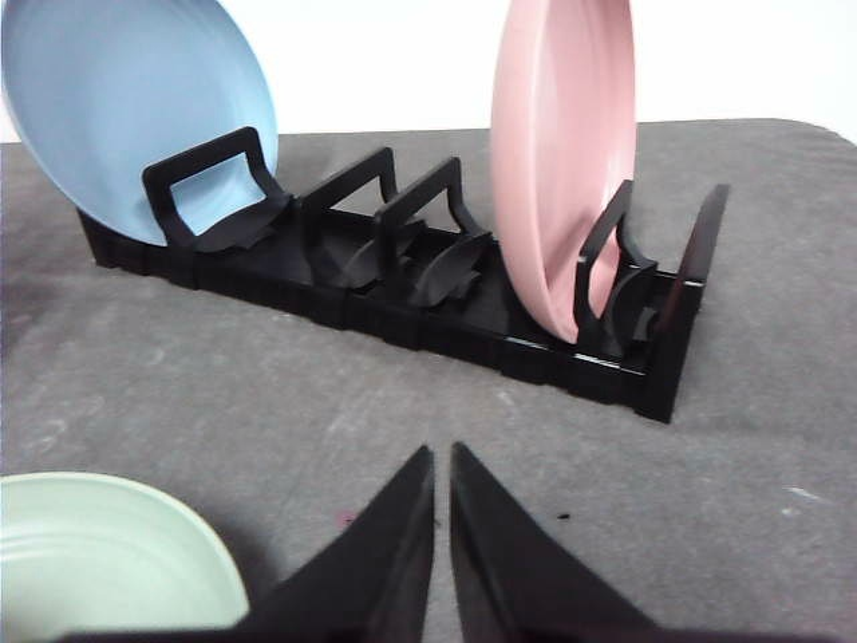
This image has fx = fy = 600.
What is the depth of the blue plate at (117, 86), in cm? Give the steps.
Real span ≈ 18.8 cm
Opposite edges: (15, 122), (275, 122)
Span in the image = 275 − 15 = 260 px
Depth = focal length × real span / span in the image = 600 × 18.8 / 260 = 43.4 cm
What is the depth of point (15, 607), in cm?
21.5
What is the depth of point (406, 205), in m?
0.347
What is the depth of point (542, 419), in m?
0.301
